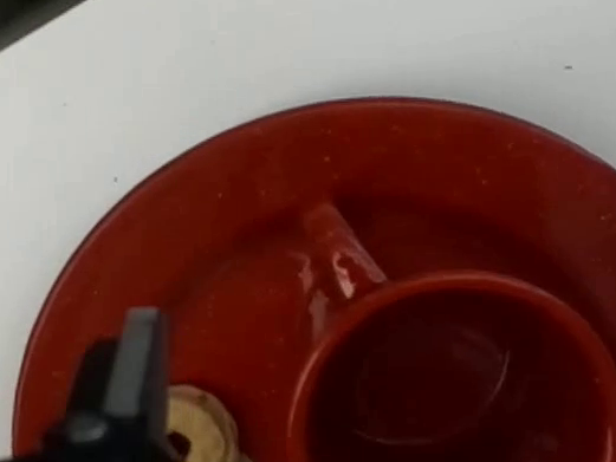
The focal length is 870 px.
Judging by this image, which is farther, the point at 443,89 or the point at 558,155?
the point at 443,89

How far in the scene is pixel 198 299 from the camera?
0.317 m

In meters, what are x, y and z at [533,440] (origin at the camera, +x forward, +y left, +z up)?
(0.288, -0.073, -0.068)

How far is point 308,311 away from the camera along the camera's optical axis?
12.67 inches

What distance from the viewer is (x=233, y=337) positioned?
12.68 inches

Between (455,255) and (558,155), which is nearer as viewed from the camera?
(558,155)

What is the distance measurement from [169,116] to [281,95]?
0.137ft

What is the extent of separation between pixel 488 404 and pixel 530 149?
0.092 m

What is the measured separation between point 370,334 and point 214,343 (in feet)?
0.191

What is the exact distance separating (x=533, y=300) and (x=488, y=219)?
7.3cm

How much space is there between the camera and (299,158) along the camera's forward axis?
11.62 inches

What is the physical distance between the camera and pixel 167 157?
318 mm

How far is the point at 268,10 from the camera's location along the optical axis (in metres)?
0.310

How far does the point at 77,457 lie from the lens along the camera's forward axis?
107mm

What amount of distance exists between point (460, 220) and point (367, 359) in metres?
0.060

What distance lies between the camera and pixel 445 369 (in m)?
0.315

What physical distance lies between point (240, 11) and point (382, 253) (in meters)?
0.101

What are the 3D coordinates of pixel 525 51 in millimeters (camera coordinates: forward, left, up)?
(317, -77, 64)

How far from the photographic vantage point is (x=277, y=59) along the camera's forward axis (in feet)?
1.028

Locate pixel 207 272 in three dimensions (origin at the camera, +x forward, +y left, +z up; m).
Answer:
(0.313, 0.037, -0.015)
